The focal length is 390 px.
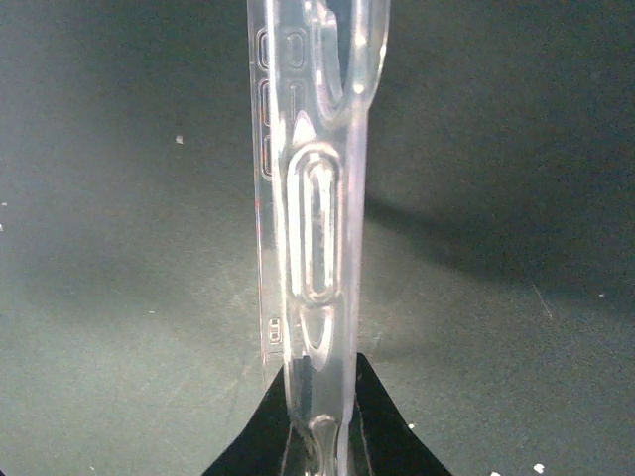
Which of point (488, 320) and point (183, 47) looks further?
point (183, 47)

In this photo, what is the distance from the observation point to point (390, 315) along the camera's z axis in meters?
0.128

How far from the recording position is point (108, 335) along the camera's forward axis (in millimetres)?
202

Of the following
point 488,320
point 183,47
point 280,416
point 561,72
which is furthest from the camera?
point 183,47

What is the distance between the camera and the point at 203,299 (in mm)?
164

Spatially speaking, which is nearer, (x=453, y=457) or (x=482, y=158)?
(x=482, y=158)

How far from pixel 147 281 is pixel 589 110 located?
6.84 inches

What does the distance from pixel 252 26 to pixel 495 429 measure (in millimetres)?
152

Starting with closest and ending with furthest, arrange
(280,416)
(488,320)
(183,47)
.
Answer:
1. (280,416)
2. (488,320)
3. (183,47)

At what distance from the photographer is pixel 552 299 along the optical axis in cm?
10.5

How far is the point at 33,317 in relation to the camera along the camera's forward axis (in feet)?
0.762

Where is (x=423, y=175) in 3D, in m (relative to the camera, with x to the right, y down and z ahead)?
(0.032, -0.019, 0.113)

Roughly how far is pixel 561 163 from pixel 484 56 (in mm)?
33

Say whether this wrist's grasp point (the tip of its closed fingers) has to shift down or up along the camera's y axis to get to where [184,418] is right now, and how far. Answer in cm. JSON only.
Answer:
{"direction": "down", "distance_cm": 5.6}

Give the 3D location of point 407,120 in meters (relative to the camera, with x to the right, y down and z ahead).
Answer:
(0.027, -0.034, 0.111)

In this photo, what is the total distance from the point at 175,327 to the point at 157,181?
66mm

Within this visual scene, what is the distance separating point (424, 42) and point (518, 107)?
0.030 m

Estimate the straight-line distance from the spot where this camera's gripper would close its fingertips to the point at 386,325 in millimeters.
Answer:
40

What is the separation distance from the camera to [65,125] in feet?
0.580

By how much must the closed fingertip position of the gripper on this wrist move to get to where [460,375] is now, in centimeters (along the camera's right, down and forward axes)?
(4.4, 1.0, 2.7)

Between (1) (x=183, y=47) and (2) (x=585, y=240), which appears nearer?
(2) (x=585, y=240)

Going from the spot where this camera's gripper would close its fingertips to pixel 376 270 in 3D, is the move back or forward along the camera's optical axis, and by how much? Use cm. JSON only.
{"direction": "forward", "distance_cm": 3.0}

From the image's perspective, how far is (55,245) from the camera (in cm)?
20.4

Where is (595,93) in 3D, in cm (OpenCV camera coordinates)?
(6.7, -3.4, 9.0)

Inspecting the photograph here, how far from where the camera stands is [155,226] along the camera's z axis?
0.547 feet

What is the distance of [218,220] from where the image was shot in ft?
0.494

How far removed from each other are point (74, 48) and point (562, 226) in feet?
0.635
